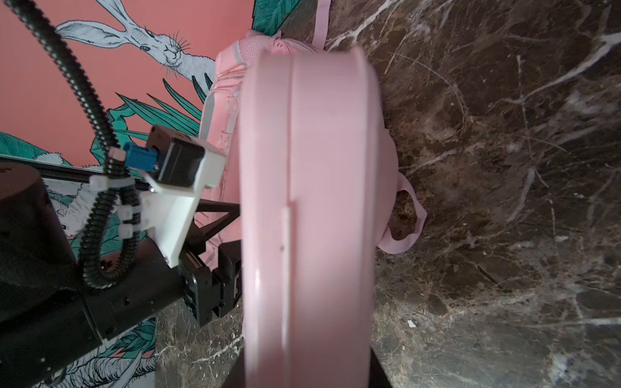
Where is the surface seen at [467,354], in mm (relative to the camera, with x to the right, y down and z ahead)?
(131, 125, 196)

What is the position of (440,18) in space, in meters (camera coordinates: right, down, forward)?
(0.132, -0.167, 0.249)

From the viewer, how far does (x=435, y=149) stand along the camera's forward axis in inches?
9.23

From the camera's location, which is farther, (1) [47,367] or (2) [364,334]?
(1) [47,367]

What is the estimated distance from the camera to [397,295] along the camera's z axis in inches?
9.43

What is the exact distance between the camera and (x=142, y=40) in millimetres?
450

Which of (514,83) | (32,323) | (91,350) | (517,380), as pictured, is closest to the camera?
(32,323)

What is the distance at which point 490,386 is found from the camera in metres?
0.18

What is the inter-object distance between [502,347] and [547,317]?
0.04 metres

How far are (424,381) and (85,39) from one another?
0.70m

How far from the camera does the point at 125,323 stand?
0.538 feet

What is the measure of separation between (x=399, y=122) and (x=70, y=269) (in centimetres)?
29.7

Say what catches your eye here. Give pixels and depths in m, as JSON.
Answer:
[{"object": "case", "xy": [308, 201], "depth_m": 0.053}]

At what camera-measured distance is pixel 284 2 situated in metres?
0.45

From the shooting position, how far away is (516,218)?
18.9 centimetres

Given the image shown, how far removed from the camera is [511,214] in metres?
0.19

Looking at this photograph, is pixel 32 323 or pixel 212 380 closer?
pixel 212 380

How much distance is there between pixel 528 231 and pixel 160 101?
0.71 meters
